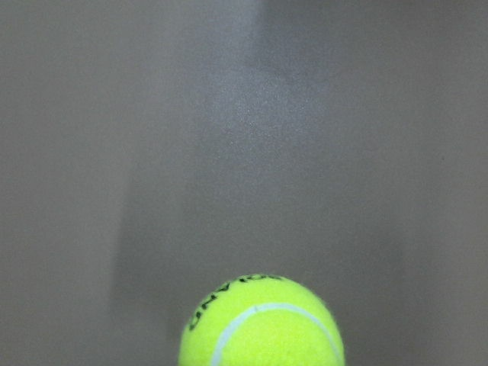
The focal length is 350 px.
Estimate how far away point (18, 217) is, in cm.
19.3
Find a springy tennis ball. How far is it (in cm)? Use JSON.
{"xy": [261, 319], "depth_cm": 13.7}
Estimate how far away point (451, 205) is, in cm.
21.1
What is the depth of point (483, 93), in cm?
22.9
